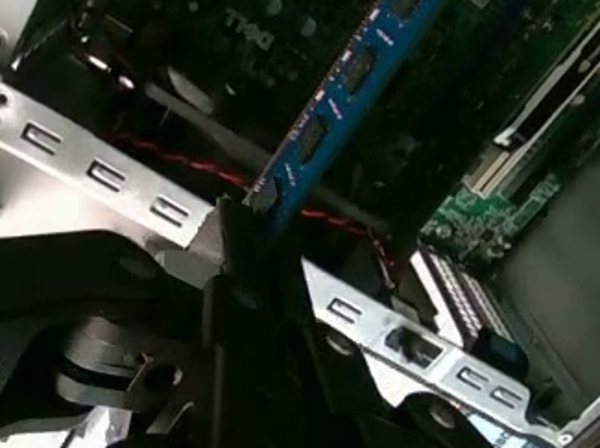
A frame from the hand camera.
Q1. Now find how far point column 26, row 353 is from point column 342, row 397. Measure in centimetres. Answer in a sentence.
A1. Between point column 342, row 397 and point column 26, row 353, the distance is 4.9 cm.

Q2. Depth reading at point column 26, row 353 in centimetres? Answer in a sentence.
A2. The depth of point column 26, row 353 is 10.1 cm.

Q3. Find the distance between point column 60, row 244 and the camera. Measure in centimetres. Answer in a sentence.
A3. Relative to the camera, point column 60, row 244 sits at a depth of 10.9 cm.

